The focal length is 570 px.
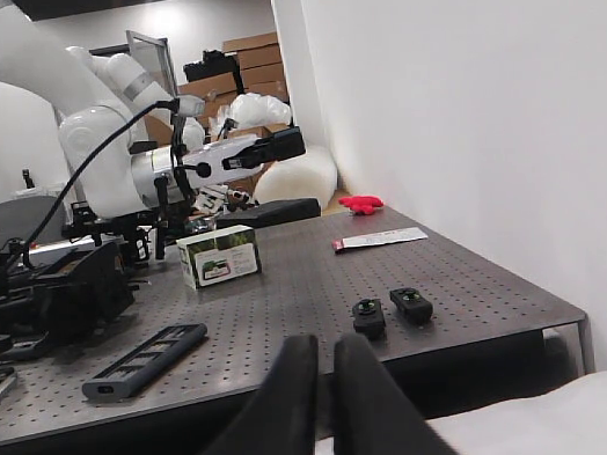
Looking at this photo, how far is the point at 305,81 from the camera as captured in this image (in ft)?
8.566

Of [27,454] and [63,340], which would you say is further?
[63,340]

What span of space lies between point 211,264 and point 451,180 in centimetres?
51.5

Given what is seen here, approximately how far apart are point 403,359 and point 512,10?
0.459m

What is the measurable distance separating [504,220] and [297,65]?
6.220ft

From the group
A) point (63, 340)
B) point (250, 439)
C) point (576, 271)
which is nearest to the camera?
point (250, 439)

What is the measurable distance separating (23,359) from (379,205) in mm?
1212

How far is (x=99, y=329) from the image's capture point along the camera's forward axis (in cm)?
102.5

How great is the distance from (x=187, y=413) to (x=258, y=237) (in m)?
1.097

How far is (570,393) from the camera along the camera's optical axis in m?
0.600

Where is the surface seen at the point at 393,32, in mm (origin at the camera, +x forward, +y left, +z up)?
(1290, -205, 444)

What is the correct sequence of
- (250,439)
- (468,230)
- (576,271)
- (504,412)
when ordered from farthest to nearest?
1. (468,230)
2. (576,271)
3. (504,412)
4. (250,439)

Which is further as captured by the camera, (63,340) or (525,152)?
(63,340)

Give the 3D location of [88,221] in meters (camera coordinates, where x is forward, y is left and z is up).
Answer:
(1.641, 0.607, 0.017)

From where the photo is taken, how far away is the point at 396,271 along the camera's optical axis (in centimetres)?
104.0

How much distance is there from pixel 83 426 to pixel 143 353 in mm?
145

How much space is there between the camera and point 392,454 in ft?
0.244

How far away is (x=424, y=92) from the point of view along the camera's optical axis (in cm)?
116.1

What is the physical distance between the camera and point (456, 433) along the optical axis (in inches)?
22.54

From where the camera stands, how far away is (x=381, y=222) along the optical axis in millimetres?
1565

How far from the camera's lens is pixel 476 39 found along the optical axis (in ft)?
2.780

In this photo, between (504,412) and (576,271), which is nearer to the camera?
(504,412)

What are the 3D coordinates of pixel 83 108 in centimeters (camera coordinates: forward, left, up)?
(82.4, 31.2, 17.0)
